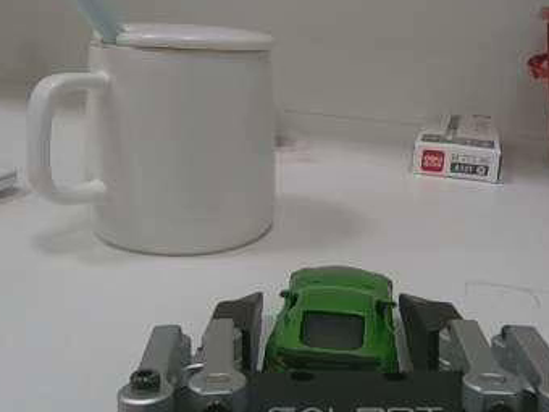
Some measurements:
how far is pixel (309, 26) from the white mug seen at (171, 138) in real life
Somewhere around 15.0 inches.
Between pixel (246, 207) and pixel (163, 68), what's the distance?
2.9 inches
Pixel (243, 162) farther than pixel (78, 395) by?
The gap is 3.8 inches.
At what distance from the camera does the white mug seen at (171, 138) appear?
Roughly 10.4 inches.
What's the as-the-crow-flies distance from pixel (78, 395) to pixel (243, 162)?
They're about 5.0 inches apart.
